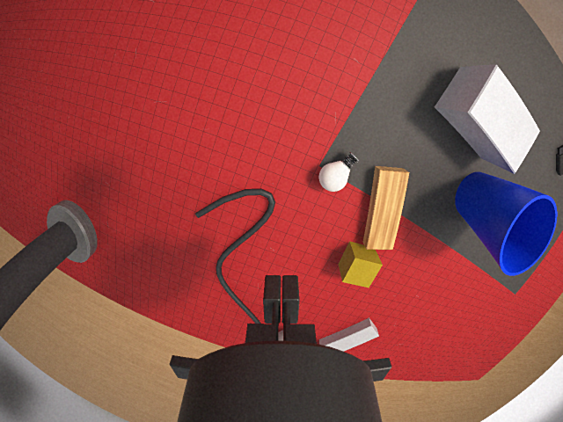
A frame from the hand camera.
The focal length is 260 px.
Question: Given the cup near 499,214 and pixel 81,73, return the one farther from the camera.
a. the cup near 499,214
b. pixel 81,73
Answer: b

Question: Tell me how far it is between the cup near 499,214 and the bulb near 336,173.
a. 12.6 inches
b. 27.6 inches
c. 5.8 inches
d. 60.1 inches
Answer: c

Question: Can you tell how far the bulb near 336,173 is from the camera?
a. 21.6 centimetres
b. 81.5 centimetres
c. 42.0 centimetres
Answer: a

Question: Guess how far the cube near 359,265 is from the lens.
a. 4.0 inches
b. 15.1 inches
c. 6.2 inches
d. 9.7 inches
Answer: d

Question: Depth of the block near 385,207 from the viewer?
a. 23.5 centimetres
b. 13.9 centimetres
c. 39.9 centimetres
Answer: a

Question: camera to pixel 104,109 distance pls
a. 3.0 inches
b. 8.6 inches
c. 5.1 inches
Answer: b

